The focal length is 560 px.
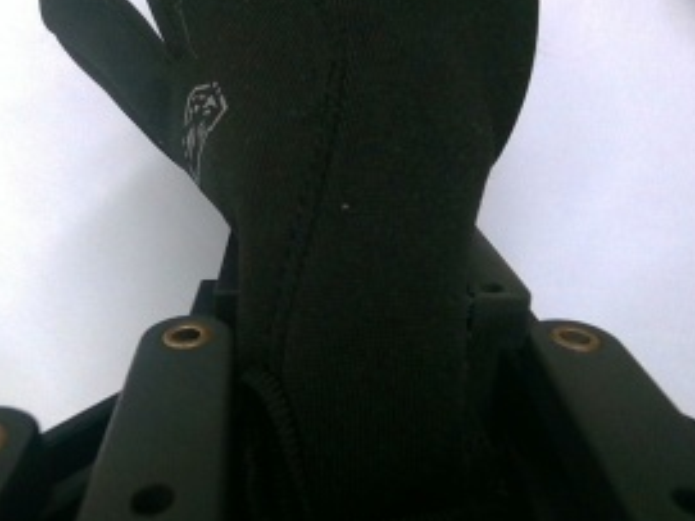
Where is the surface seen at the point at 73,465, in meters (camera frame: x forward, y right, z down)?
(0.069, -0.036, 0.027)

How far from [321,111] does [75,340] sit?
124mm

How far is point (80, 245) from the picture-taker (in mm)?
171

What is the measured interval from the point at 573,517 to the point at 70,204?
0.551 ft

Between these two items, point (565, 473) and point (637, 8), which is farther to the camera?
point (637, 8)

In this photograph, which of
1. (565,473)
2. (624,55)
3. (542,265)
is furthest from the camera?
(624,55)

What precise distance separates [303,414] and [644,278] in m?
0.13

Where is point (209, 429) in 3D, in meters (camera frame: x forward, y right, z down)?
(0.060, -0.015, 0.019)

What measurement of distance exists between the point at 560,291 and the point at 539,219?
0.02 meters

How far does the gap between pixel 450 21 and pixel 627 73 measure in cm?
13.6

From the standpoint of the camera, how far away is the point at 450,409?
7.4 centimetres

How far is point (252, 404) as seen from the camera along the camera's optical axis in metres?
0.07

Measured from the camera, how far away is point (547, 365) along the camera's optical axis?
0.249ft

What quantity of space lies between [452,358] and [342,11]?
0.05m

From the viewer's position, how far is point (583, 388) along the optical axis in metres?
0.07

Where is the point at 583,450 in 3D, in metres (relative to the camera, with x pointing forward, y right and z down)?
(0.062, 0.026, 0.021)

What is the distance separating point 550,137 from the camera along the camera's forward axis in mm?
183

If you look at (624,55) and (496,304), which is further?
(624,55)

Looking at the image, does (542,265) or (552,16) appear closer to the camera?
(542,265)

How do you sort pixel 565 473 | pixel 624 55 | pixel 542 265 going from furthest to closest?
pixel 624 55, pixel 542 265, pixel 565 473

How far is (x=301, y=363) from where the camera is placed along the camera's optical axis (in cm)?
7.3

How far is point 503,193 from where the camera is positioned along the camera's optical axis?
0.18m

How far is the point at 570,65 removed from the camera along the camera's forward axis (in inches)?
7.56
